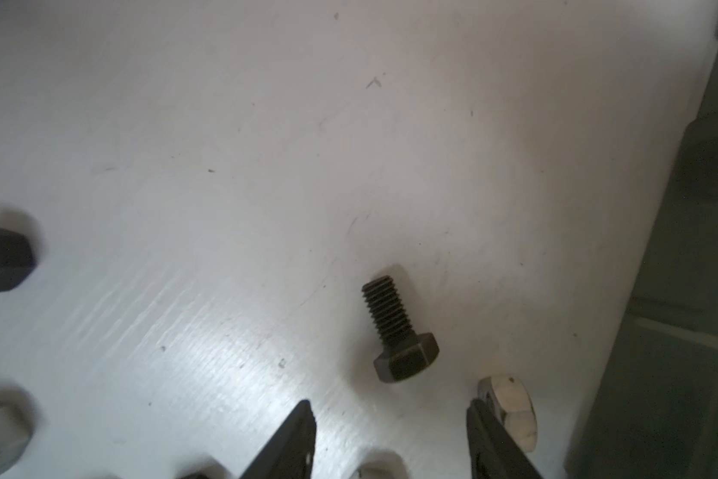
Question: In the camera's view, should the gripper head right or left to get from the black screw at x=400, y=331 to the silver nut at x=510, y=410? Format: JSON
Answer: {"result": "right"}

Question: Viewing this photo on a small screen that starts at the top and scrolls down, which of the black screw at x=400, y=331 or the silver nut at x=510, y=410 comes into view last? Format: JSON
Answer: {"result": "the silver nut"}

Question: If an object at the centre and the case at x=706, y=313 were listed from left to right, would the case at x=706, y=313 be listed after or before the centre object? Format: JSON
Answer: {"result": "after"}

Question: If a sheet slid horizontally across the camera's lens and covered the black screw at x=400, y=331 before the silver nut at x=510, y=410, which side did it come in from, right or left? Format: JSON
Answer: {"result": "left"}

